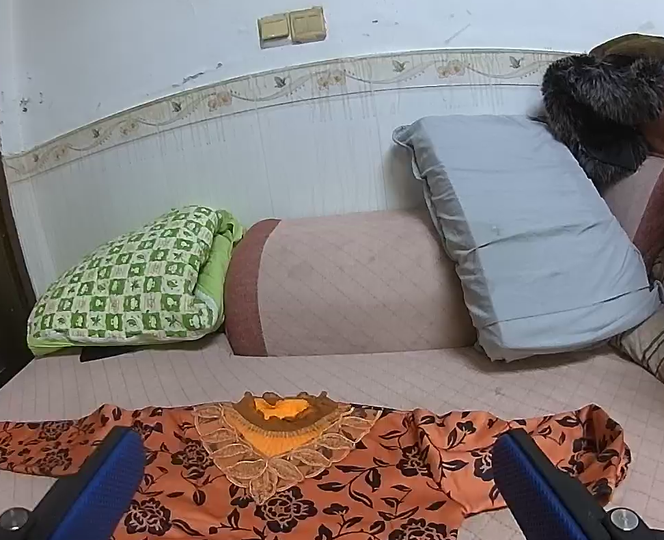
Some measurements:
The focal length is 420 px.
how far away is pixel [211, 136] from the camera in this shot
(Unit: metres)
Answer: It's roughly 1.072 metres from the lens.
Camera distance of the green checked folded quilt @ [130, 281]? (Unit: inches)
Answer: It's about 33.1 inches away.
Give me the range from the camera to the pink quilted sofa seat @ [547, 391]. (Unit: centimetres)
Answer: 58.5 centimetres from the camera.
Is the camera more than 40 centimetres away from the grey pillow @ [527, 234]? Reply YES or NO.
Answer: YES
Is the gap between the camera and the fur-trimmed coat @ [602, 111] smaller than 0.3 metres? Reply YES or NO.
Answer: NO
